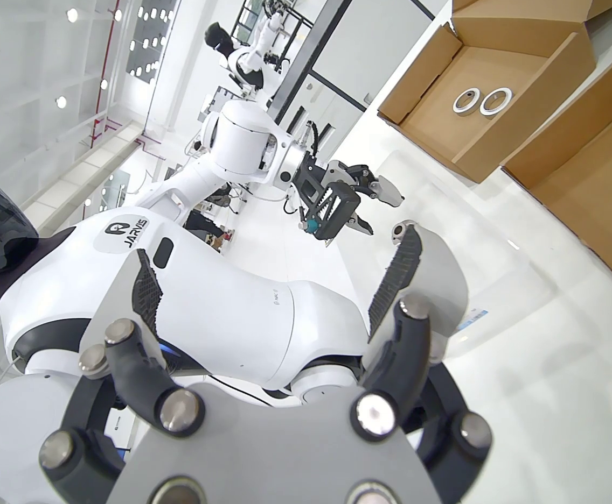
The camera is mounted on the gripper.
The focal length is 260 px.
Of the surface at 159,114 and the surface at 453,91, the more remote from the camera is the surface at 159,114.
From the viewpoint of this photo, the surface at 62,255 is 335 mm away.
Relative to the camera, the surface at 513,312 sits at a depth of 321 mm.
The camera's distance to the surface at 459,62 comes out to 526 mm.
